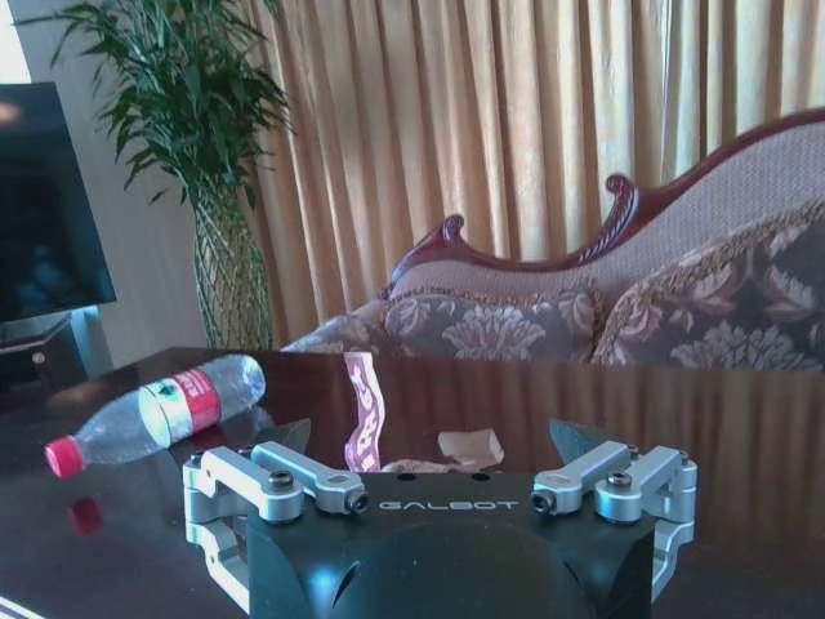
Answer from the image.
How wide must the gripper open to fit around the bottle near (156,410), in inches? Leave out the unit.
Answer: 2.5
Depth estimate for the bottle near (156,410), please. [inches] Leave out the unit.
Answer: 19.0
